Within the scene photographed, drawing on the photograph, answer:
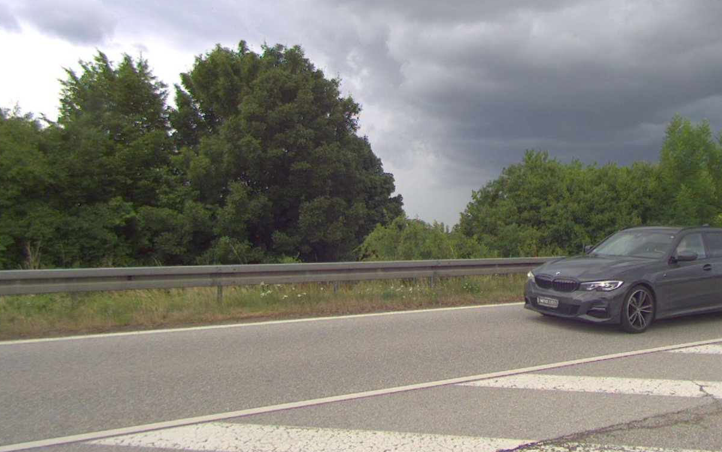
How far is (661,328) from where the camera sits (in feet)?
25.6

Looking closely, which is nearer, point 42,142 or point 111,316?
point 111,316

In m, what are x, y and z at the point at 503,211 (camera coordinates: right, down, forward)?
(5.33, -0.51, 21.64)

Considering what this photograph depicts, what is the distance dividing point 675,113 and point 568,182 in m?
4.51

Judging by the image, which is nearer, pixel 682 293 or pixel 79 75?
pixel 682 293

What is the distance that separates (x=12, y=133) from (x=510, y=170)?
55.1 ft

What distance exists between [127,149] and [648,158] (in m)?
19.4

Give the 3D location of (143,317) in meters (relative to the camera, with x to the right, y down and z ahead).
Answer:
(-2.90, 1.18, 8.19)

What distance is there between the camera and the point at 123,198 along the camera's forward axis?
61.8 ft

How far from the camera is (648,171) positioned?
20150mm

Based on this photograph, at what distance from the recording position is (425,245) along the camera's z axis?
12.9 m

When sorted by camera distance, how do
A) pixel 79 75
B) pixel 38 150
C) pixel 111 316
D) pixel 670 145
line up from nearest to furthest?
pixel 111 316 < pixel 38 150 < pixel 670 145 < pixel 79 75

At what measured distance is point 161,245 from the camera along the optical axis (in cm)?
1907

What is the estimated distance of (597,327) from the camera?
785 centimetres

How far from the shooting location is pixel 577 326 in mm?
7968

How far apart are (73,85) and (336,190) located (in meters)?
10.00

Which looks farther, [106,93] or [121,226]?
[106,93]

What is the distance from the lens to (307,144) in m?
19.5

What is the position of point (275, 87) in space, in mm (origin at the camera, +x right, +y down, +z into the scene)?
(-2786, -4402, 19647)

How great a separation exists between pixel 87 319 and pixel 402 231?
657cm

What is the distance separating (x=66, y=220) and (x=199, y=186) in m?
4.87

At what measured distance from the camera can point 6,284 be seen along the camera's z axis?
314 inches

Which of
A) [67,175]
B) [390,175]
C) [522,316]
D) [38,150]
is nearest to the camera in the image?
[522,316]
